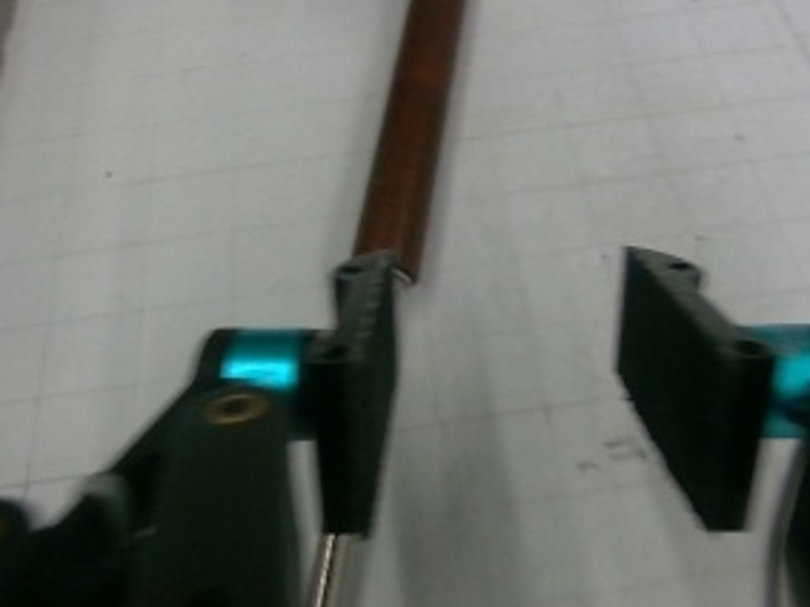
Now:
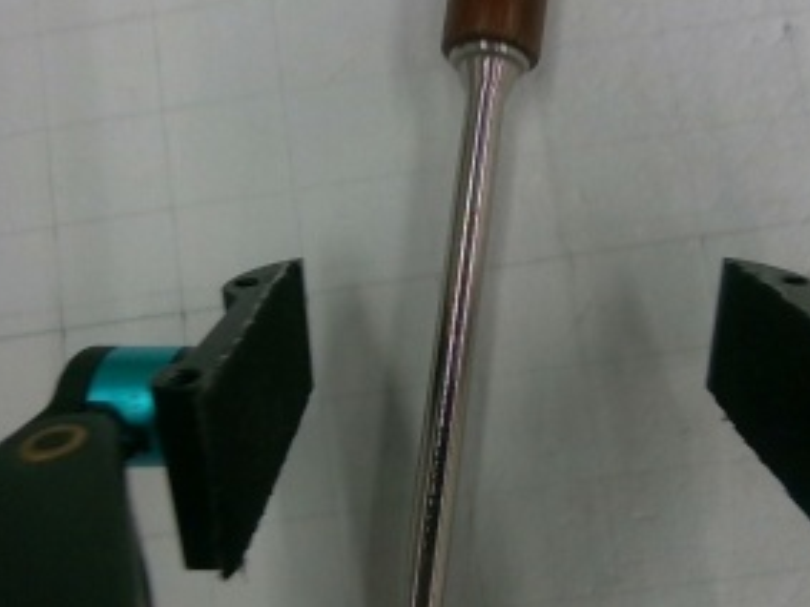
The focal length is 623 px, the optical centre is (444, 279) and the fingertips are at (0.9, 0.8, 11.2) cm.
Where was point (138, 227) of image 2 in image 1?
[107, 400]
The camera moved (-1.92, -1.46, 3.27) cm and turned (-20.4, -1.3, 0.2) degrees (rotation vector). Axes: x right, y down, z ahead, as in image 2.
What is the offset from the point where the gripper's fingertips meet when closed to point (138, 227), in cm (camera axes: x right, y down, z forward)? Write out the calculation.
In image 1: (107, 400)
Lens distortion: small
Corrected for the turn = (107, 400) rotated by (20.4, 1.3, -0.2) degrees = (127, 177)
Disparity in y = 177 − 227 = -50 px
Pixels from centre = 177 − 279 = -102 px
Depth = (focal length × move down − pixels from centre × move ahead) / disparity = (623 × (-1.46) − (-102) × 3.27) / (-50) = (-909.58 − (-333.54)) / (-50) = -576.04 / (-50) = 11.5 cm
Right of the camera = (x − centre x) × depth / focal length = (138 − 444) × 11.5 / 623 = -5.6 cm
Down from the camera = (y − centre y) × depth / focal length = (227 − 279) × 11.5 / 623 = -1.0 cm
From the fingertips = (right, down, depth) − fingertips = (-5.6, -1.0, 11.5) − (0.9, 0.8, 11.2) = (-6.5, -1.8, 0.3) cm
If I closed now, would that point be between the fingertips? no
